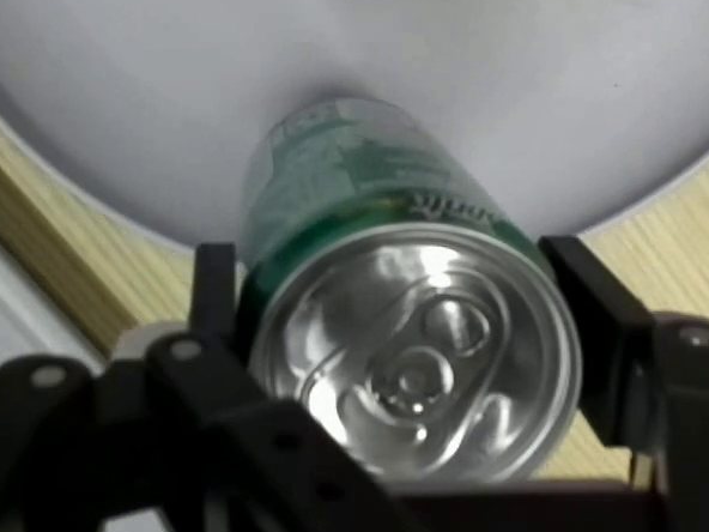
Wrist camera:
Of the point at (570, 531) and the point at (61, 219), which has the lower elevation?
point at (61, 219)
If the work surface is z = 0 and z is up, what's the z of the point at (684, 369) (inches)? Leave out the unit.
5.7
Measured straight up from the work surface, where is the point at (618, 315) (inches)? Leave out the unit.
4.9
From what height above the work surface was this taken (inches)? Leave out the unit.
10.0
